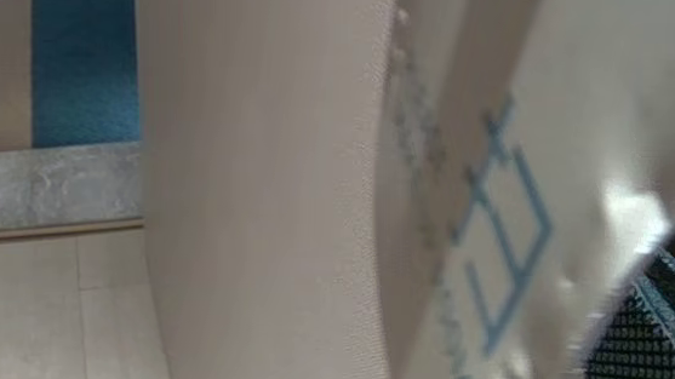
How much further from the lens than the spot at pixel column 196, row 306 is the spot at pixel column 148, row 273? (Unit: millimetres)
497
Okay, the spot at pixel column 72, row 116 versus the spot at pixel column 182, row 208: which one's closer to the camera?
spot at pixel column 182, row 208
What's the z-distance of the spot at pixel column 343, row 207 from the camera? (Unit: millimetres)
328
